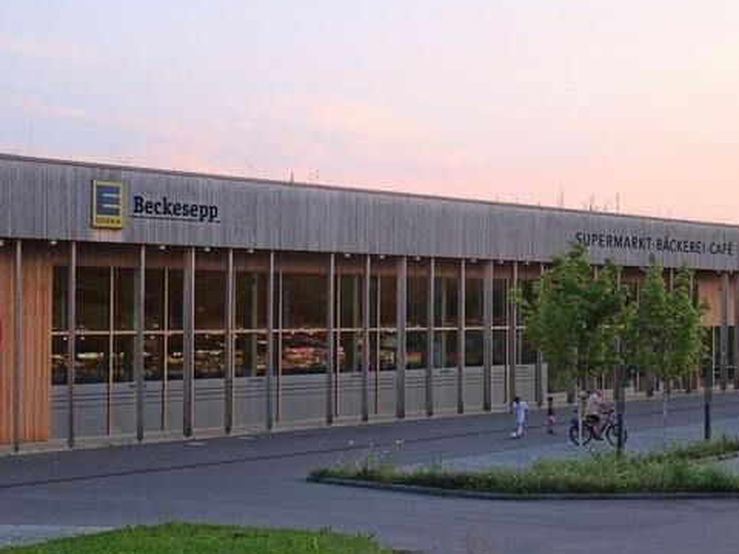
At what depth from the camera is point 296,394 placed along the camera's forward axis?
142 feet

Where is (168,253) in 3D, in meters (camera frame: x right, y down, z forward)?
(-5.69, -0.68, 39.16)

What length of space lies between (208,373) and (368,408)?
705 cm

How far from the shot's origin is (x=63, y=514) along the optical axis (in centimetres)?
2258

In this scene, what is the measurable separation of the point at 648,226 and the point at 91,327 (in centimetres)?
2895

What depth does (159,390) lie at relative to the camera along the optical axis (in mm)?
39020

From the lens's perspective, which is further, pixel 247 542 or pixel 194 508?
pixel 194 508

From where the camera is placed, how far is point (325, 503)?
2412 centimetres

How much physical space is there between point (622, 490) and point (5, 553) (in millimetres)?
13287

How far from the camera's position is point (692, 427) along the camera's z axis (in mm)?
42487

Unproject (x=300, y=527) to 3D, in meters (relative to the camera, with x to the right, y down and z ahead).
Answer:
(-1.02, 3.73, 20.52)

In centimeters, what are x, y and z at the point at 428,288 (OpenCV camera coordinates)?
(204, 40, 4717)

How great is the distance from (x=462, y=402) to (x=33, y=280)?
17904 mm

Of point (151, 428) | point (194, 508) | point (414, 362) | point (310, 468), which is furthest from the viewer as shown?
point (414, 362)

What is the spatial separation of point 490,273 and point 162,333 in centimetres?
1505

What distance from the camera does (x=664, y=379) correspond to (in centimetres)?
3794

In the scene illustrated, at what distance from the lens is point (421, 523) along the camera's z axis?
21348 mm

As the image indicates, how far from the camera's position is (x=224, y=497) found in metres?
25.2

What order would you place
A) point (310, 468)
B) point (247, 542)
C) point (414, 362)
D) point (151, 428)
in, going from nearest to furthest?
point (247, 542) < point (310, 468) < point (151, 428) < point (414, 362)

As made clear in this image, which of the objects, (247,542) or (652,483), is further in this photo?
(652,483)

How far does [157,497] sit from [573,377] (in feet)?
36.2

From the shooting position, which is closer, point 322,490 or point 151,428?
point 322,490

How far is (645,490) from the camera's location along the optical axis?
2553cm
